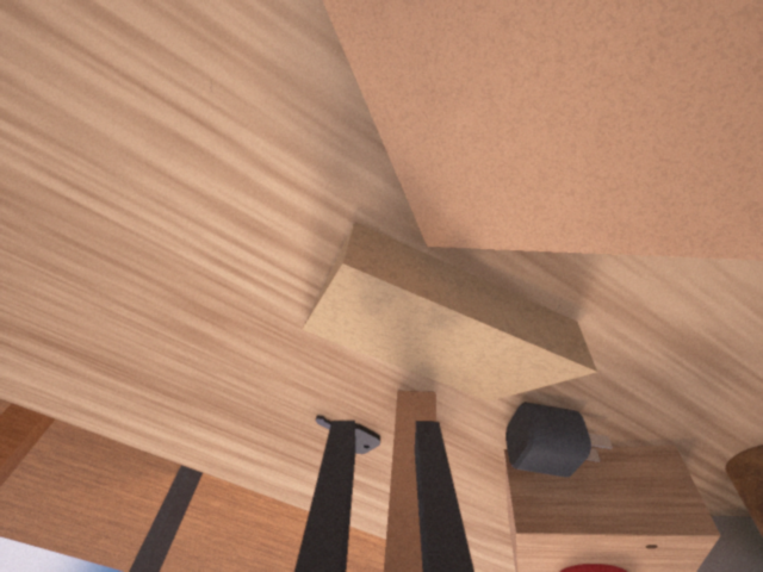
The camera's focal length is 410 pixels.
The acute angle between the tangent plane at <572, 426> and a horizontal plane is 90 deg.
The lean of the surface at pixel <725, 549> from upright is 9 deg.
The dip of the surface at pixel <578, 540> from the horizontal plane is 1 deg.
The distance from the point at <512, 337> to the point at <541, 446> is 0.08 meters.
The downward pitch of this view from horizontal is 51 deg.
